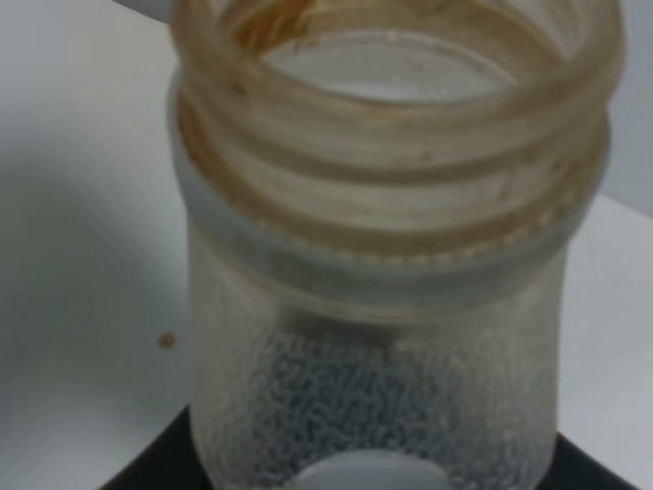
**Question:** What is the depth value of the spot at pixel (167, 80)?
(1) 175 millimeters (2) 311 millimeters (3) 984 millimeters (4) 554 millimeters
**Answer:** 2

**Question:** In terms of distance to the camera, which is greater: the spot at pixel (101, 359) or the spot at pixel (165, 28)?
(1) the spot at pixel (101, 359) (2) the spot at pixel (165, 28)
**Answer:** 2

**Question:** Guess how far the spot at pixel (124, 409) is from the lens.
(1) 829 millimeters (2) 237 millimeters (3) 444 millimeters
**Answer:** 2

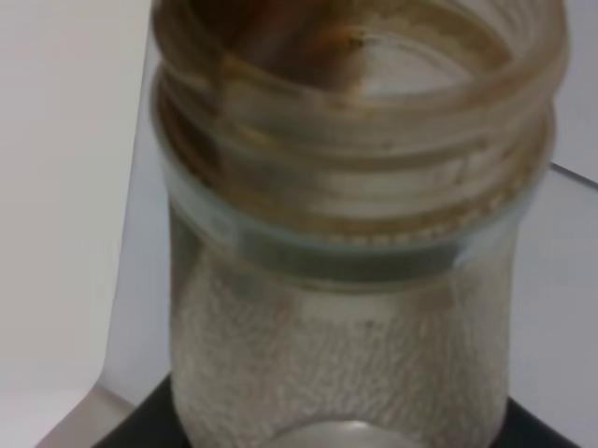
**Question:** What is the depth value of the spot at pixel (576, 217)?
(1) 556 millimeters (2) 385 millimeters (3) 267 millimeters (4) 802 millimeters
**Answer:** 3

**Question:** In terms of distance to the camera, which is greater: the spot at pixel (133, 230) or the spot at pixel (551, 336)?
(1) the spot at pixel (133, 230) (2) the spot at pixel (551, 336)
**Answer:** 1

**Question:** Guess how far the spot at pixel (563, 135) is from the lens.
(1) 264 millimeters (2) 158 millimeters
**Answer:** 1

